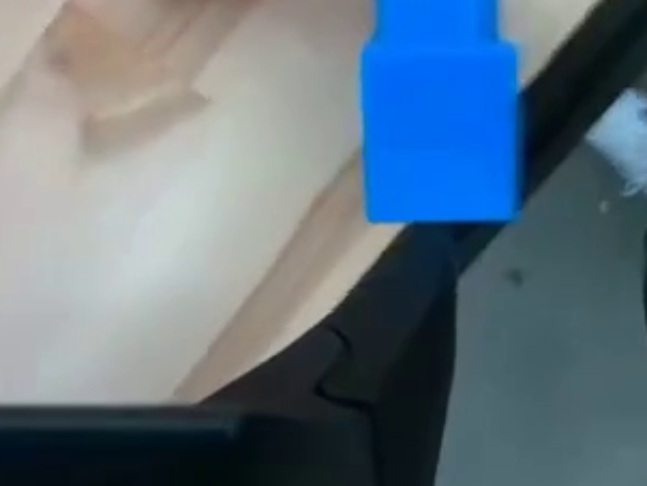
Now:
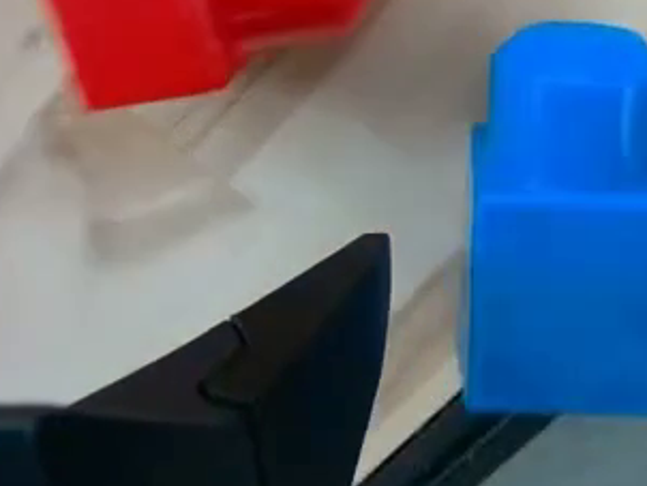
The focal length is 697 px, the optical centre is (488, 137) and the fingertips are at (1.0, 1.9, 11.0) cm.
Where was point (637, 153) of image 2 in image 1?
[477, 18]
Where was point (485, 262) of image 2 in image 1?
[375, 106]
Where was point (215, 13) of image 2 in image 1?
out of view
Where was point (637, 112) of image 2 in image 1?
out of view
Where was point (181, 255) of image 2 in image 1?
[153, 148]
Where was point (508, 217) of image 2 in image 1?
[390, 69]
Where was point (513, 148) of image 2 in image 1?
[393, 20]
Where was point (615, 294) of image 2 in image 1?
[464, 121]
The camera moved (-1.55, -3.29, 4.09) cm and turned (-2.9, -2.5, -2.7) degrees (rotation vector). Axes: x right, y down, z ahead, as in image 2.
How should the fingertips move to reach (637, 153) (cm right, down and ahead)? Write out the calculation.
Same point in image 1: (477, 18)
Lens distortion: small
Corrected for the turn = (477, 18) rotated by (2.9, 2.5, 2.7) degrees = (514, -18)
Shift in y = -18 - 153 = -171 px
Pixels from centre = -18 - 137 = -155 px
Depth = (focal length * move down - pixels from centre * move ahead) / shift = (697 * (-3.29) - (-155) * 4.09) / (-171) = (-2293.13 - (-633.95)) / (-171) = -1659.18 / (-171) = 9.7 cm
Right of the camera = (x - centre x) * depth / focal length = (637 - 488) * 9.7 / 697 = 2.1 cm
Down from the camera = (y - centre y) * depth / focal length = (153 - 137) * 9.7 / 697 = 0.2 cm
Offset = (right, down, depth) - fingertips = (2.1, 0.2, 9.7) - (1.0, 1.9, 11.0) = (1.1, -1.7, -1.3) cm
Between the fingers? no
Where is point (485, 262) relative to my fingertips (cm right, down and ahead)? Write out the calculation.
Same point in image 1: (375, 106)
Lens distortion: small
Corrected for the turn = (375, 106) rotated by (2.9, 2.5, 2.7) degrees = (408, 66)
Shift in y = 66 - 262 = -196 px
Pixels from centre = 66 - 137 = -71 px
Depth = (focal length * move down - pixels from centre * move ahead) / shift = (697 * (-3.29) - (-71) * 4.09) / (-196) = (-2293.13 - (-290.39)) / (-196) = -2002.74 / (-196) = 10.2 cm
Right of the camera = (x - centre x) * depth / focal length = (485 - 488) * 10.2 / 697 = 0.0 cm
Down from the camera = (y - centre y) * depth / focal length = (262 - 137) * 10.2 / 697 = 1.8 cm
Offset = (right, down, depth) - fingertips = (0.0, 1.8, 10.2) - (1.0, 1.9, 11.0) = (-1.0, -0.1, -0.8) cm
Between the fingers? yes
